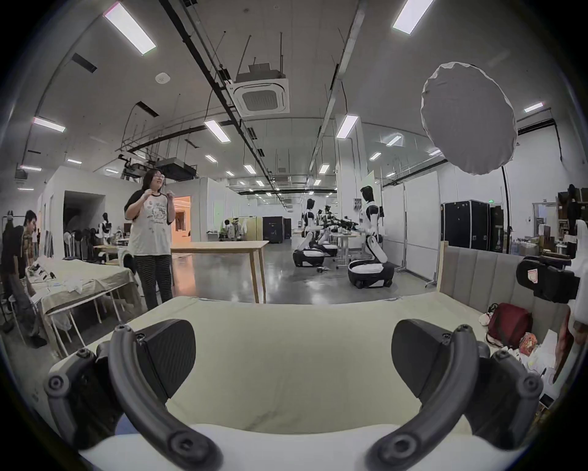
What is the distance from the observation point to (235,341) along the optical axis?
65.5 cm

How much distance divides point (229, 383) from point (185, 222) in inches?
309.33

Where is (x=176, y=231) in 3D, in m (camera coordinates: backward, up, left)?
(-6.665, 0.181, 5.273)

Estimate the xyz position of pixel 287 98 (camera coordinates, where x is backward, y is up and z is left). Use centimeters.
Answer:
(-252.3, 250.3, 12.4)

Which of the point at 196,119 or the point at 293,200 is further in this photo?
the point at 293,200

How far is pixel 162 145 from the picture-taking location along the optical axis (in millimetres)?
5443

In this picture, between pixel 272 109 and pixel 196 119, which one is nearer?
pixel 272 109

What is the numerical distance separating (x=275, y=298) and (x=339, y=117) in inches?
251.91

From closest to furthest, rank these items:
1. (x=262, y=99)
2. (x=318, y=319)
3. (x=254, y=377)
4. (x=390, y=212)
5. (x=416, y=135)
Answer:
(x=254, y=377)
(x=318, y=319)
(x=262, y=99)
(x=390, y=212)
(x=416, y=135)

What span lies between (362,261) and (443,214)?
117.24 inches

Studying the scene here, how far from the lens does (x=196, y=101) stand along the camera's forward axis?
3.860 metres

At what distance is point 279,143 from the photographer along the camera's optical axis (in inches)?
302.45

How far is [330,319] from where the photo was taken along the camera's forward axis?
0.853 meters

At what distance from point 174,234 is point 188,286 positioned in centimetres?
548.8

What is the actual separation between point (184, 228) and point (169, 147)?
148.88 inches

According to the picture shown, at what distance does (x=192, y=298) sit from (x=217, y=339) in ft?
1.900

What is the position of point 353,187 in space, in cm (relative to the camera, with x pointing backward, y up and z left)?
(-579.0, 173.0, -211.4)

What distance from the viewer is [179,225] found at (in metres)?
6.709

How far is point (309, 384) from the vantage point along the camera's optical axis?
42.2 cm

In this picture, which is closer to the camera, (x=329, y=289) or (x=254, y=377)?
(x=254, y=377)

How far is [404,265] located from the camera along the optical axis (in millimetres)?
3056

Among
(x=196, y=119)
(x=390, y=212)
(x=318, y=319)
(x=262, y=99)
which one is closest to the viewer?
(x=318, y=319)

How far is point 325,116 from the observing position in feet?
14.208
